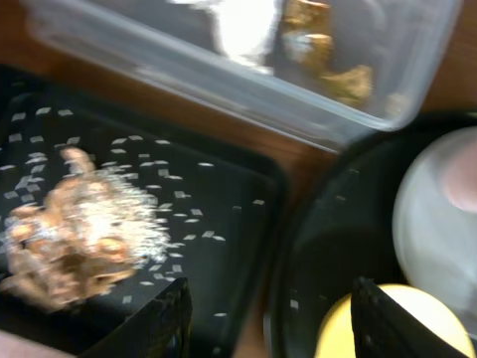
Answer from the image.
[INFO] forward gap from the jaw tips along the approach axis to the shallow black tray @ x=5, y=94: 21.3 centimetres.
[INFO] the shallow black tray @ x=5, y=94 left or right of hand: Left.
